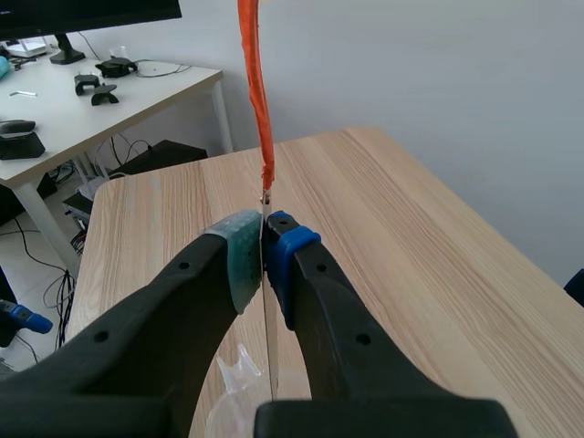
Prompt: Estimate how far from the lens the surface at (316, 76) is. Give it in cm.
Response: I'd estimate 101.6cm.

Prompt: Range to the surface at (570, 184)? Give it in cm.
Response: Looks like 83.6cm.

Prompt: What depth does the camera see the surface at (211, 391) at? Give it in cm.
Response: Close to 37.3cm.

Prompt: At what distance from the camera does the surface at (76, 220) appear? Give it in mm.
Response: 1102mm.

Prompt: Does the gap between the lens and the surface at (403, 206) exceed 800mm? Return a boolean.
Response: false

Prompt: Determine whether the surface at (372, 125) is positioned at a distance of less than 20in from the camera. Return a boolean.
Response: false

